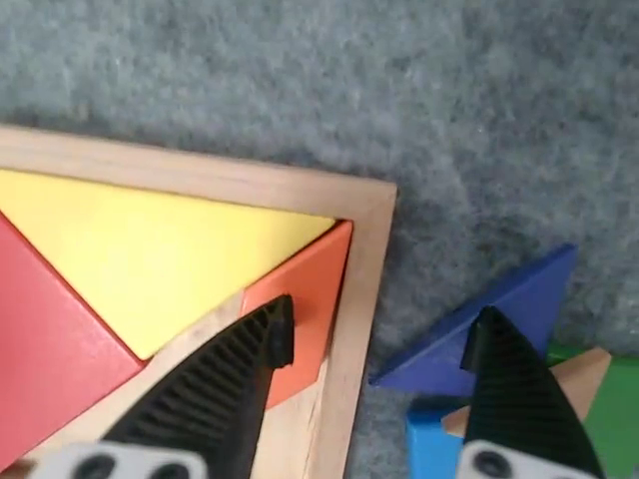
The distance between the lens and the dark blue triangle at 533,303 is 12.4 centimeters.
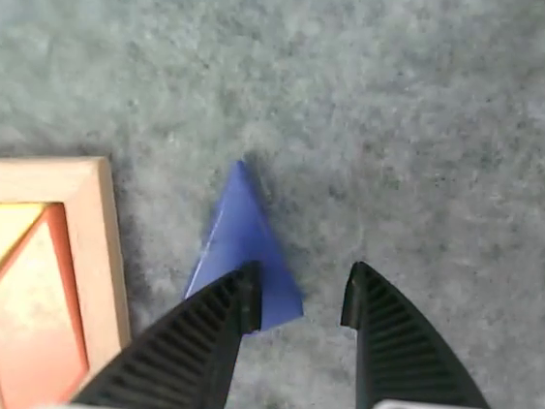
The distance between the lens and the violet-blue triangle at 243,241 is 11.7 centimeters.
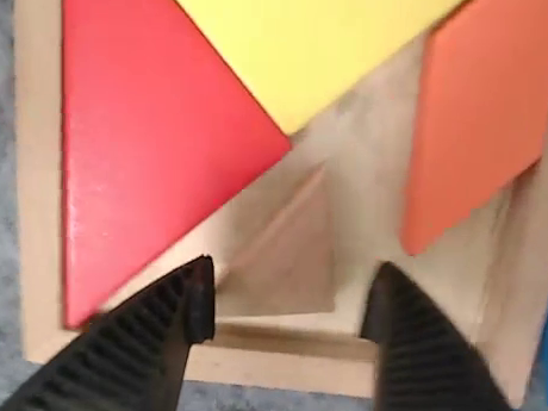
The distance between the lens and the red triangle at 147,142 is 12.1 centimeters.
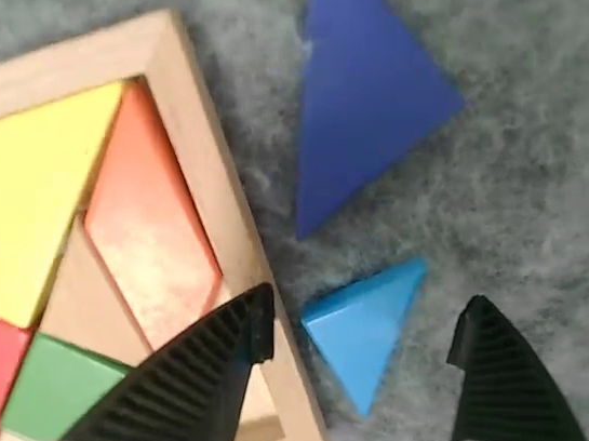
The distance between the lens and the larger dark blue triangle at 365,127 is 10.7 centimeters.
